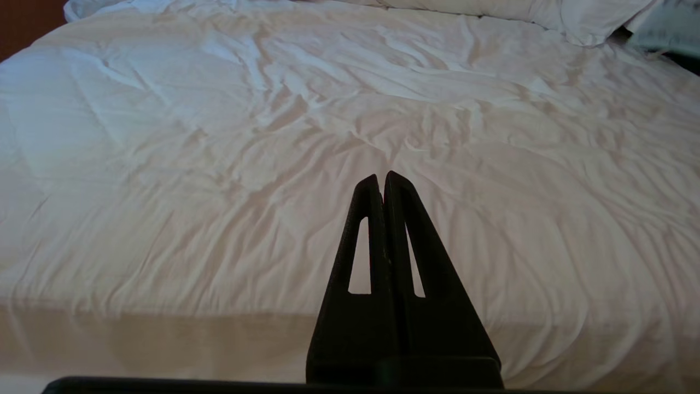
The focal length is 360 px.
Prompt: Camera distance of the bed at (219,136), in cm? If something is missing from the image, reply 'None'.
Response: 56.5 centimetres

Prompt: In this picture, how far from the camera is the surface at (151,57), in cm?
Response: 77.2 centimetres

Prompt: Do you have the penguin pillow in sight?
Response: no

